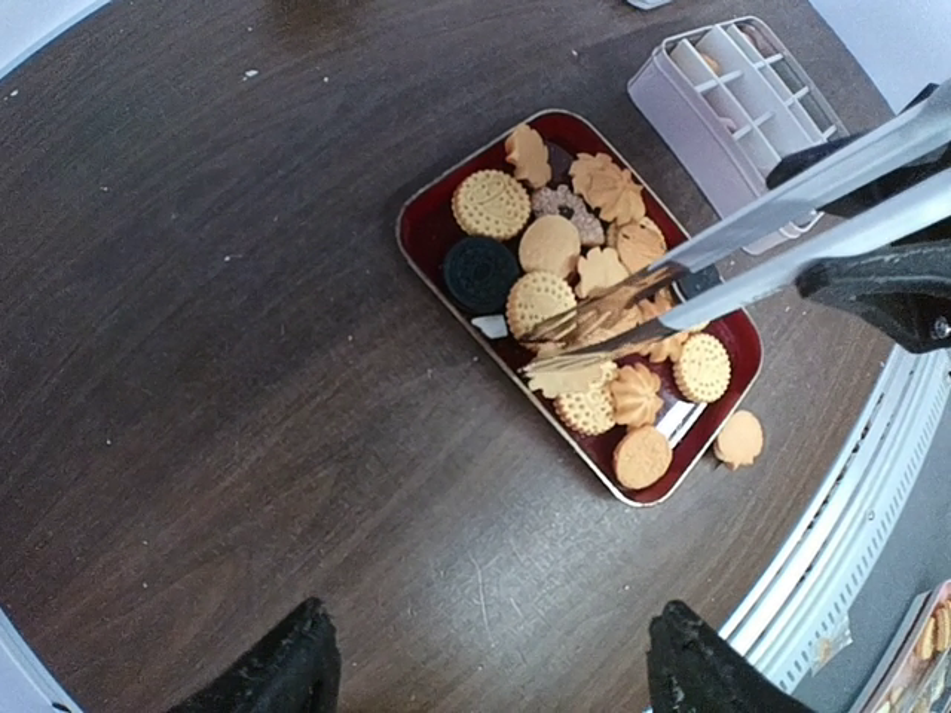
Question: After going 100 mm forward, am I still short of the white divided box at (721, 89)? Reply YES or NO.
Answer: YES

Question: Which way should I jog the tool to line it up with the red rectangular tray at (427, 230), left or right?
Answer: Hmm, left.

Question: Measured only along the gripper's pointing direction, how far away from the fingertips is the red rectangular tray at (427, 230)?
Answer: 24 cm from the fingertips.

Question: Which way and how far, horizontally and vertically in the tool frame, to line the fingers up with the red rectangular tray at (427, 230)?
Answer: It's 4 cm to the left and 4 cm up in the gripper's frame.

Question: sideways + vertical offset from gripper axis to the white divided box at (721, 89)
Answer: To line the gripper up with the white divided box at (721, 89) in its own frame, it should move 18 cm to the right and 16 cm up.

